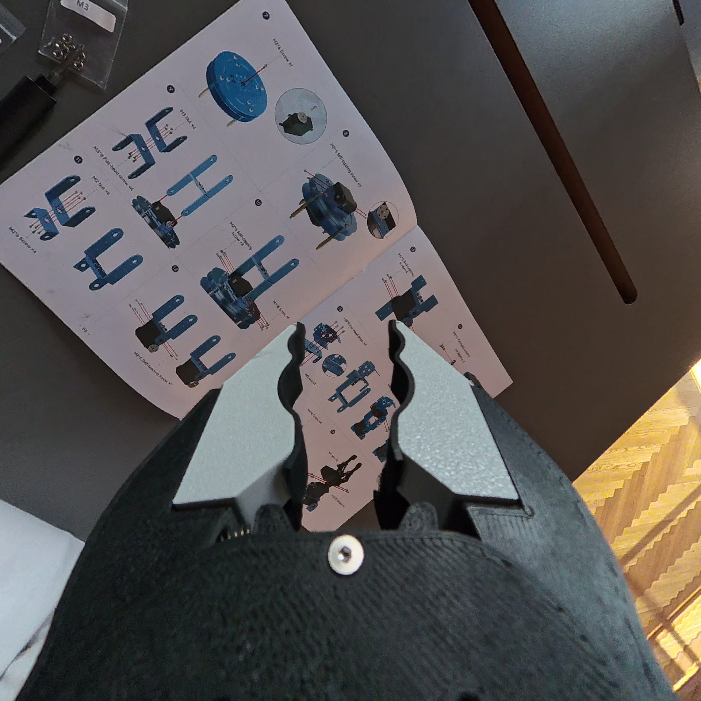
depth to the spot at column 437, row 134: 26.2 cm.
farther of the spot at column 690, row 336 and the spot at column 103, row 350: The spot at column 690, row 336.
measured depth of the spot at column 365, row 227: 25.5 cm.
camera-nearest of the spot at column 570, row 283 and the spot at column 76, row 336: The spot at column 76, row 336.
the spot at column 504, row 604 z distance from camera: 4.5 cm.
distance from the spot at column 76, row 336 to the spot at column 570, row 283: 47.9 cm.
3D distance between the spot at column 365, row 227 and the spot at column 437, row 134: 10.8 cm.
